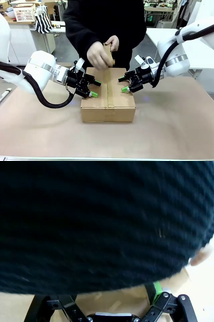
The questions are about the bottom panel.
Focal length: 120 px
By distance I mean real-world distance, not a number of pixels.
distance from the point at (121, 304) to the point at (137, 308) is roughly 3 cm
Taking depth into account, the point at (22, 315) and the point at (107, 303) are 19 cm apart.
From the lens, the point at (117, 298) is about 23 cm away.
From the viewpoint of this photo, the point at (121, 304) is 22 cm away.
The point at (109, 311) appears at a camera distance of 21 cm.
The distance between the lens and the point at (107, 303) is 22 cm.
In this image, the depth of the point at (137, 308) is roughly 21 cm.
